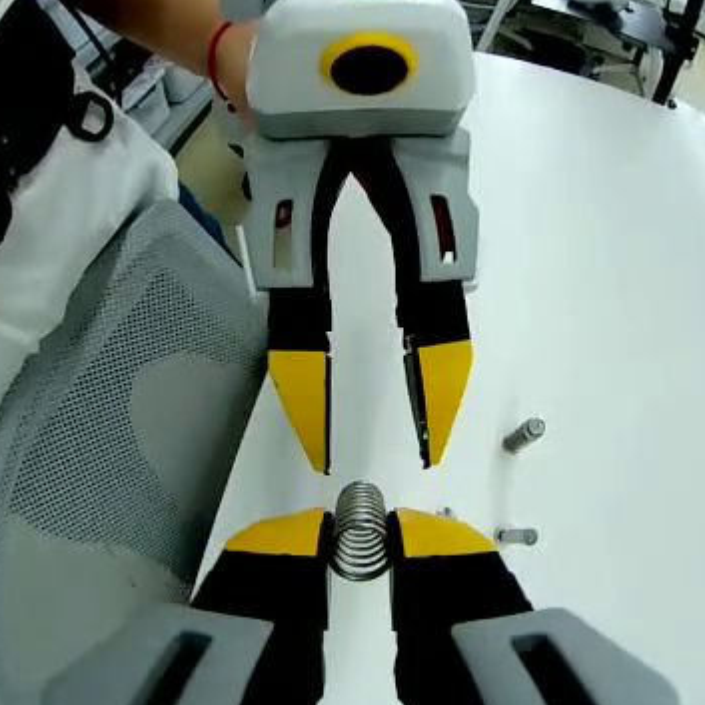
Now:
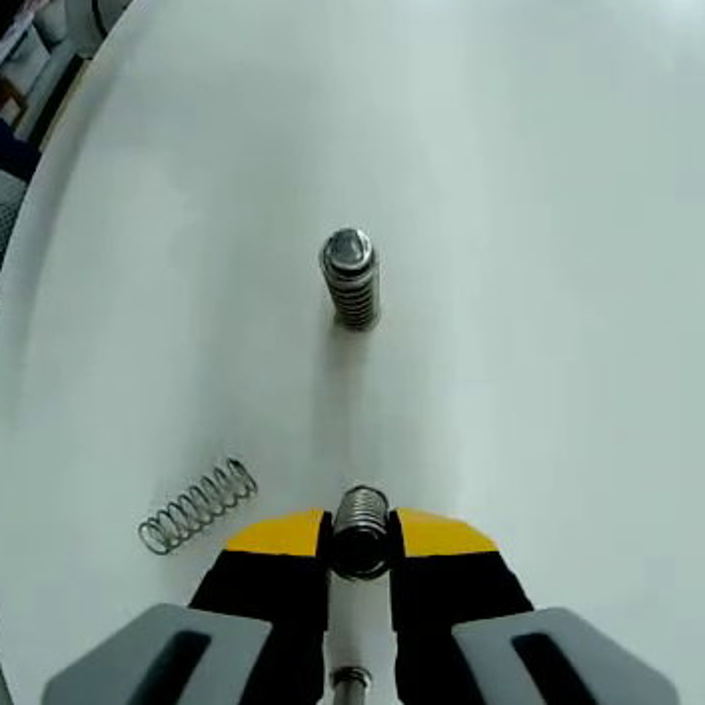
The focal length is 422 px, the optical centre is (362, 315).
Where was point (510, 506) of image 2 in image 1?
[568, 542]
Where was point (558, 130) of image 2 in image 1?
[618, 352]
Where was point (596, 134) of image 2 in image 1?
[638, 355]
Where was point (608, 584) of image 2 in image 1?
[610, 592]
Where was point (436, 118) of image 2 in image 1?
[558, 341]
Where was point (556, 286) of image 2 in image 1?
[602, 440]
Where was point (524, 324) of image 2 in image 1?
[585, 458]
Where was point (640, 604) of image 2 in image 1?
[626, 608]
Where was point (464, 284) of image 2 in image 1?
[561, 436]
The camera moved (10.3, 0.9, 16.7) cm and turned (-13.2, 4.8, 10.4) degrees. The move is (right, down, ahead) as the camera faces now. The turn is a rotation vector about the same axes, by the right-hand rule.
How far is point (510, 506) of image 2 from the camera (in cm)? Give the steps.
In image 1: (568, 542)
Lens distortion: too large to triangulate
Depth ≈ 14.1 cm
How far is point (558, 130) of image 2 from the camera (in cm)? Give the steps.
In image 1: (618, 352)
Lens distortion: too large to triangulate
Depth ≈ 18.4 cm
